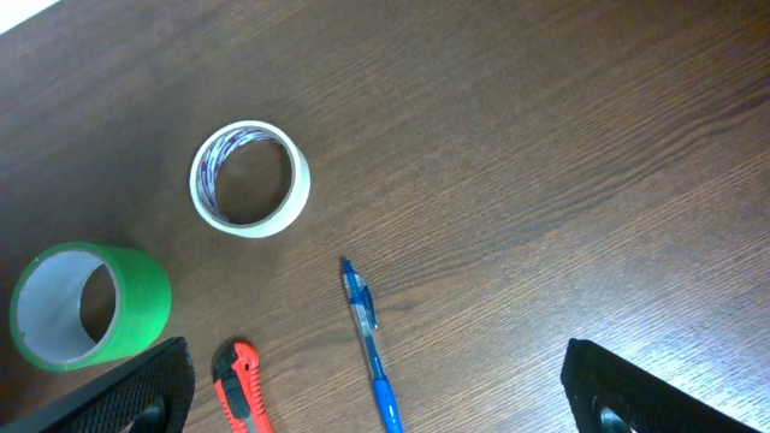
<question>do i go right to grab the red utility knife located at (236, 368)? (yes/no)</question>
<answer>no</answer>
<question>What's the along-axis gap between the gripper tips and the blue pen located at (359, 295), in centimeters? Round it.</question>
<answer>17</answer>
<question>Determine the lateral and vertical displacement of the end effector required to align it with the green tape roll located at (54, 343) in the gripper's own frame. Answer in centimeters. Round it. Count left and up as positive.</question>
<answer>[24, -13]</answer>
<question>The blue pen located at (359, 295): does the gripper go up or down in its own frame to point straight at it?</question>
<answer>down</answer>
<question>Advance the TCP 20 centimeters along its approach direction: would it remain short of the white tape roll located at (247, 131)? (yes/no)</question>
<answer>yes</answer>
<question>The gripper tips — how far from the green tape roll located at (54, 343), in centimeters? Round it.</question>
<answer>31</answer>
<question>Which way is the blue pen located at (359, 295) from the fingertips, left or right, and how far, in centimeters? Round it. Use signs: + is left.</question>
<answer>2</answer>
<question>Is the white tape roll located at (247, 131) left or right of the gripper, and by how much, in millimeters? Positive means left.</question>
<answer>110</answer>
